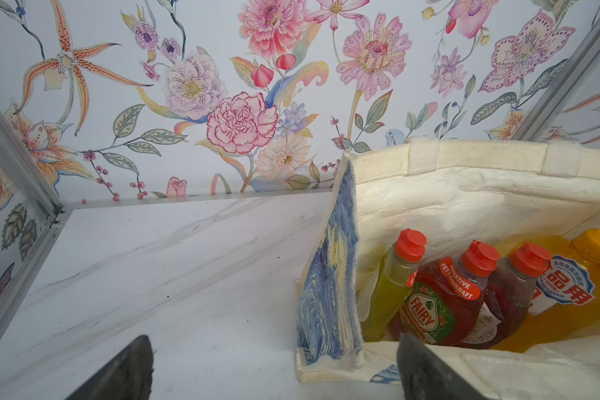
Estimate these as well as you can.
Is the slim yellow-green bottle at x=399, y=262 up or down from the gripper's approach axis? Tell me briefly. It's down in the gripper's frame.
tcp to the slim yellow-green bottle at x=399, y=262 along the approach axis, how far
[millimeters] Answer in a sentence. Measured along the approach axis, the fingertips are short of the slim yellow-green bottle at x=399, y=262 by 159 mm.
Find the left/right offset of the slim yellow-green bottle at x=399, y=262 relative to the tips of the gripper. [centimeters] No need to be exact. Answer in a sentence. The arm's lateral step to align the jaws with the slim yellow-green bottle at x=399, y=262 is 14 cm to the right.
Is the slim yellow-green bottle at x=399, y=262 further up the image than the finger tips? Yes.
